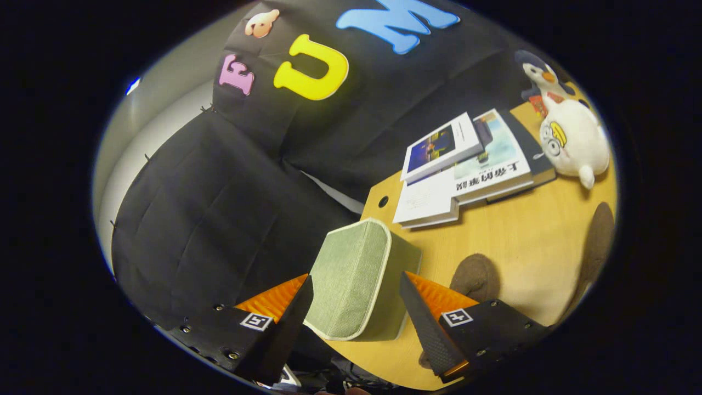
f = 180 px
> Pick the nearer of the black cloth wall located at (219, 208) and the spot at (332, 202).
the black cloth wall located at (219, 208)
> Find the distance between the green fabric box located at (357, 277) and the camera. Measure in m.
approximately 0.276 m
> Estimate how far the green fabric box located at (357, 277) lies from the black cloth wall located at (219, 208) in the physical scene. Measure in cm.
approximately 93.5 cm
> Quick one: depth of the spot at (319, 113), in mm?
approximately 704 mm
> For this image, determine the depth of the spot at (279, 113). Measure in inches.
approximately 30.2 in
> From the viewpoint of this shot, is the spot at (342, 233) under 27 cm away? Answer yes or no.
no
